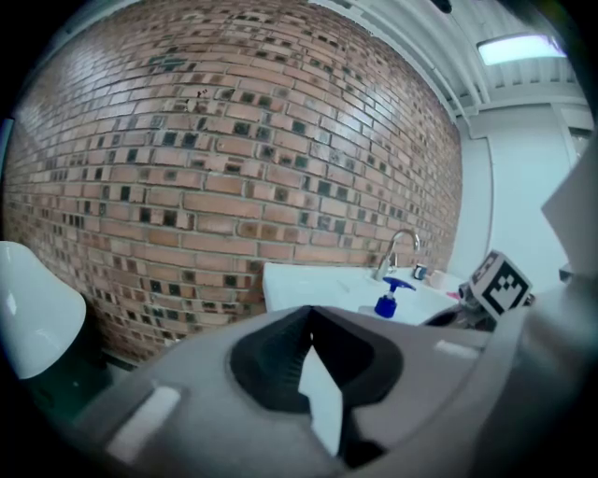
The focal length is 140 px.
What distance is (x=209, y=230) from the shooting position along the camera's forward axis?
0.374 metres

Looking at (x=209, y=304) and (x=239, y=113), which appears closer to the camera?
(x=239, y=113)

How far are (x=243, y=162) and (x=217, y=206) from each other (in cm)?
15.1

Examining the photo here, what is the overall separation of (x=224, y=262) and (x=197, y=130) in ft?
1.375

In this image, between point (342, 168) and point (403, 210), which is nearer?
point (342, 168)

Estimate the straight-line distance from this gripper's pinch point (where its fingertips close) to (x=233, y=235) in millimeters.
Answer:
373

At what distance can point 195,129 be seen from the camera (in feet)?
0.957

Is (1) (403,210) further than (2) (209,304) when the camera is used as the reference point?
Yes

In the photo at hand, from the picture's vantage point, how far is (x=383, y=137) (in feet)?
1.696

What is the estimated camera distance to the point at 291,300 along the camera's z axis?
0.364 m

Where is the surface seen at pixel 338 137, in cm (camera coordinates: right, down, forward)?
(12.7, -37.0, 44.8)

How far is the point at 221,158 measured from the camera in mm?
343

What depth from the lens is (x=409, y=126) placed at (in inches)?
22.34

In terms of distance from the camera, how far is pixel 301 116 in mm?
387

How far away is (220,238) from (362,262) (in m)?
0.572

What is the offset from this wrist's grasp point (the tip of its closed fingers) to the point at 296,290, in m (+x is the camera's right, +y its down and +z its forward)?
(-0.031, 0.109, 0.300)

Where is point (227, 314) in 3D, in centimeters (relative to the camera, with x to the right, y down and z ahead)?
(-28.1, 28.2, 43.9)

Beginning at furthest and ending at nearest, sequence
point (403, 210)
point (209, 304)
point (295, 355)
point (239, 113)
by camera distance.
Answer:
point (403, 210) → point (209, 304) → point (239, 113) → point (295, 355)

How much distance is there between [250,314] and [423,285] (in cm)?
88.2

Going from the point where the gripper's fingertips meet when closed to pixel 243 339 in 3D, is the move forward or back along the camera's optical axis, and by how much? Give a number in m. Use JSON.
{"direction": "back", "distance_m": 0.053}

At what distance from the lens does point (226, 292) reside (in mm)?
426

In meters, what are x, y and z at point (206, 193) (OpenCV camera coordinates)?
(-0.285, -0.127, 0.349)

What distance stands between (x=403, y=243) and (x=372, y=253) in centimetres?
25.4

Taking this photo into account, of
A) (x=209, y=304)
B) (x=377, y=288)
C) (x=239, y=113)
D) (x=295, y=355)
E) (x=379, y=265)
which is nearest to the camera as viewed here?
(x=295, y=355)

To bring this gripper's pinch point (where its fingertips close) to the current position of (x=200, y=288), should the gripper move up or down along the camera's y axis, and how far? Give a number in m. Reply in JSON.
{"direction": "down", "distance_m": 0.116}

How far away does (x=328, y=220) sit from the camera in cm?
50.3

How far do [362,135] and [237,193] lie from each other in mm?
529
